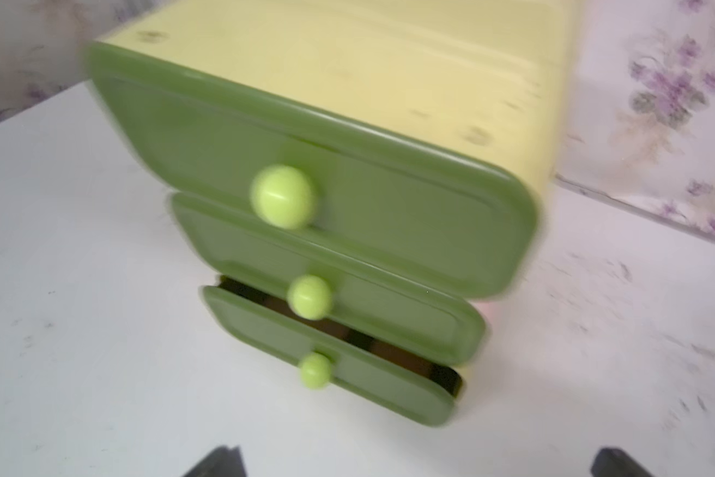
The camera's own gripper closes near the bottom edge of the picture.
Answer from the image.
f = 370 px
Does the end effector need a leftward or rightward shift to align with the drawer at <429, 322>? Format: JSON
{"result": "right"}
How far is it, along the gripper's heading, from the fingertips to the drawer at <429, 322> in m? Format: JSON
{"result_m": 0.107}
